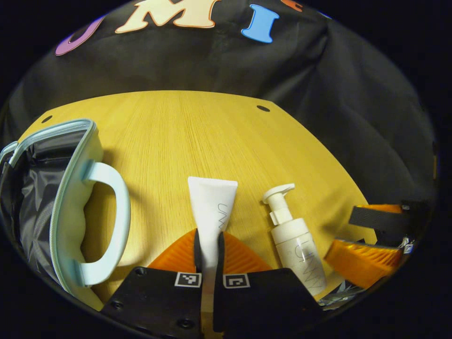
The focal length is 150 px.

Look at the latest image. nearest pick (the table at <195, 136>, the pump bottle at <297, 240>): the pump bottle
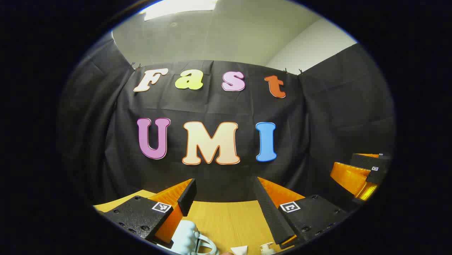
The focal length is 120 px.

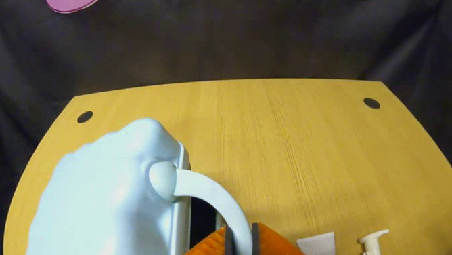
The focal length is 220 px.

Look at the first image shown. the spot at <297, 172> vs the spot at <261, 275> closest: the spot at <261, 275>
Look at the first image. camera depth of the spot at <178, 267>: 0.072 meters
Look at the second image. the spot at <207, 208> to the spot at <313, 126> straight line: 0.964 meters
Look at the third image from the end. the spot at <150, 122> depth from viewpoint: 0.284 meters
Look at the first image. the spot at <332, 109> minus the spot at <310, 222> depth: 0.373 meters
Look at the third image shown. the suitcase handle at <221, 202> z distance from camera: 0.134 meters
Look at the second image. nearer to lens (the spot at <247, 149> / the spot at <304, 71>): the spot at <247, 149>
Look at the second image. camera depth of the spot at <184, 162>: 0.626 meters
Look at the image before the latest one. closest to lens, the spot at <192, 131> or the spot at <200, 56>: the spot at <192, 131>
